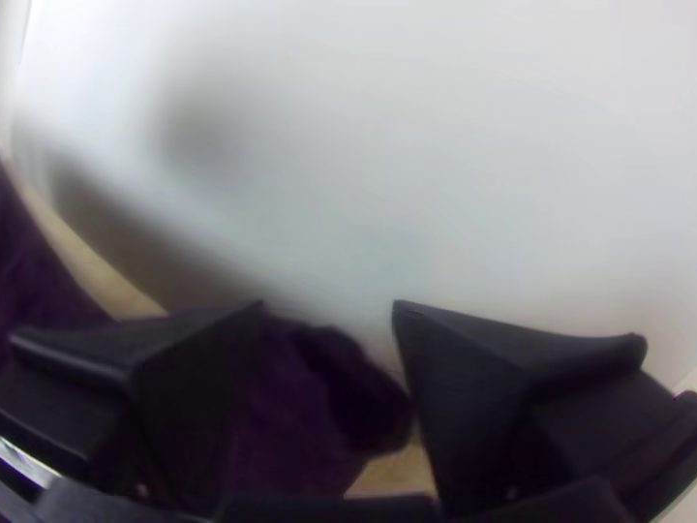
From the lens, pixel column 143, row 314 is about 27 centimeters away.
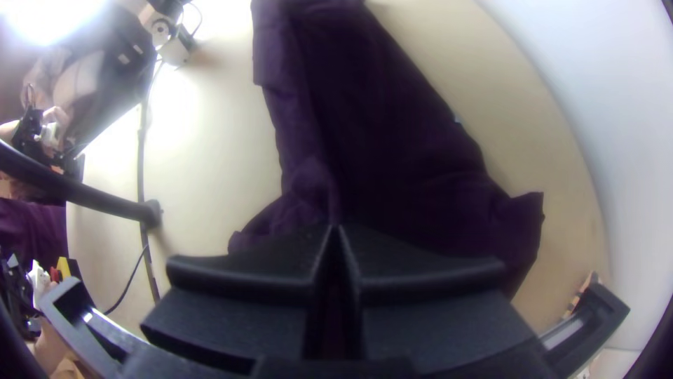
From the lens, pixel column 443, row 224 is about 22 centimeters away.
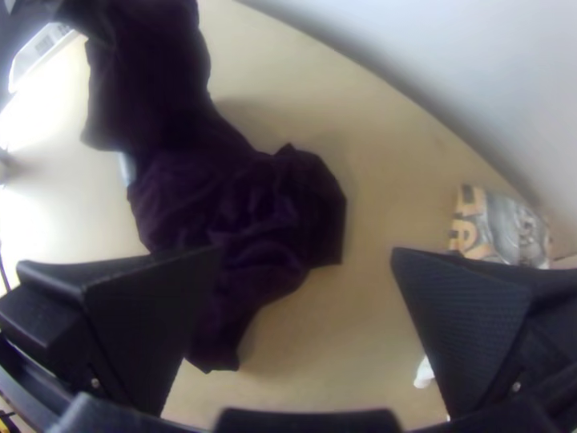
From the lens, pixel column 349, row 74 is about 41 centimeters away.
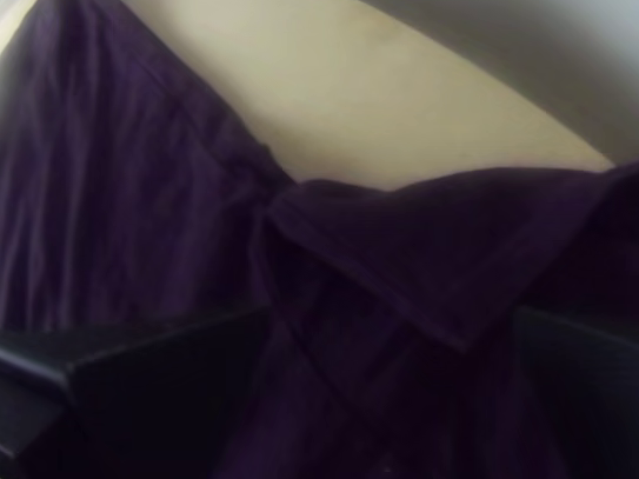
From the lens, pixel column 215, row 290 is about 18 centimeters away.
